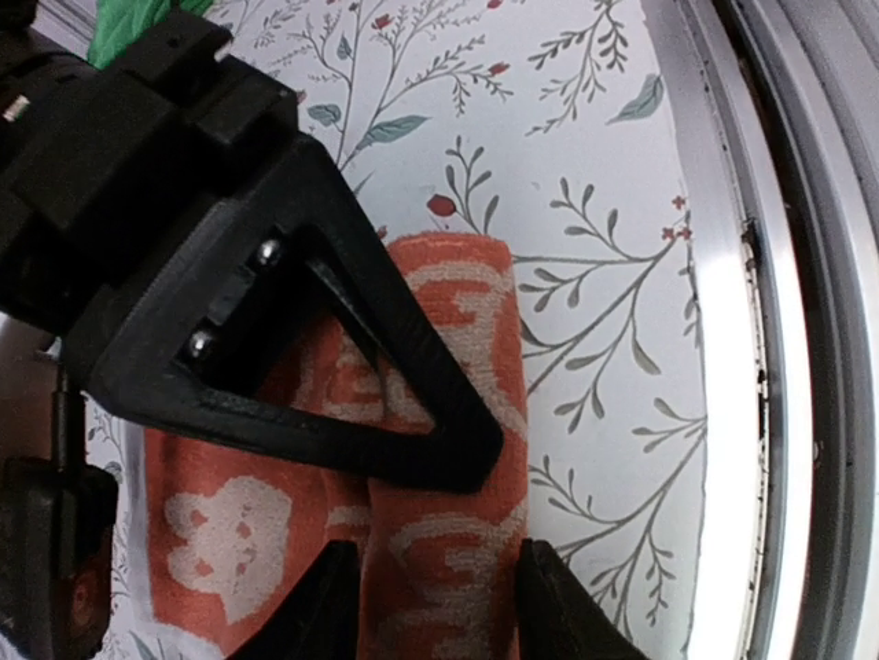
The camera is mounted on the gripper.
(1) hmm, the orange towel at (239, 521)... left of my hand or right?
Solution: Left.
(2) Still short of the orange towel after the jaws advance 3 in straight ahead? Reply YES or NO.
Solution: NO.
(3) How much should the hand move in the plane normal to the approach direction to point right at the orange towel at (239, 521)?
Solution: Left 2.6 in, down 1.2 in.
